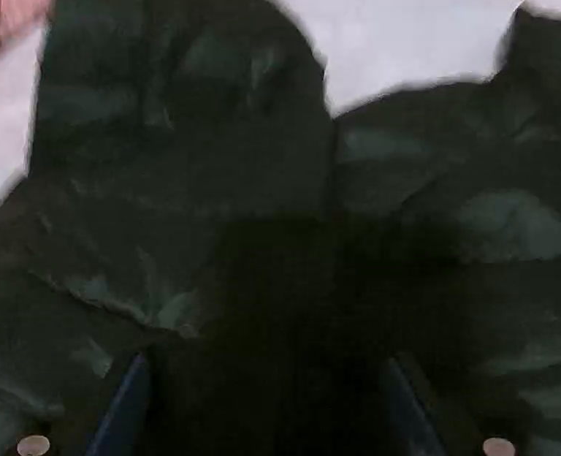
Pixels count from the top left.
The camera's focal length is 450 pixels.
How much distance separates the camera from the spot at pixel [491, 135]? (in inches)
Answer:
7.5
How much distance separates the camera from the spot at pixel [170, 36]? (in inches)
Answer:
8.5
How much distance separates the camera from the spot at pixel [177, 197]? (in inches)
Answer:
6.4
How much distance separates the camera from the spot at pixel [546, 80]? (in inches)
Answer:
7.8
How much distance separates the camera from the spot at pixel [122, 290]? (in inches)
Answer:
5.5
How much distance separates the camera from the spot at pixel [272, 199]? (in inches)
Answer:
6.6
